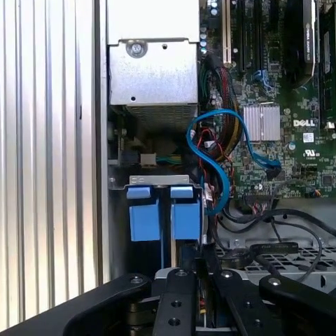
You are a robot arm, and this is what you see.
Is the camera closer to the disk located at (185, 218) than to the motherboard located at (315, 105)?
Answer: Yes.
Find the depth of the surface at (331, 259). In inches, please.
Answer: Approx. 11.4 in.
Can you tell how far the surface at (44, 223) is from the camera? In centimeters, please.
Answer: Approx. 35.8 cm.
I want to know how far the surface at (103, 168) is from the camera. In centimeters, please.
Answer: Approx. 18.9 cm.
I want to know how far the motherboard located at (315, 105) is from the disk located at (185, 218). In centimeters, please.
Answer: Approx. 24.2 cm.
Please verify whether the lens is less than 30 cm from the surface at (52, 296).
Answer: No.
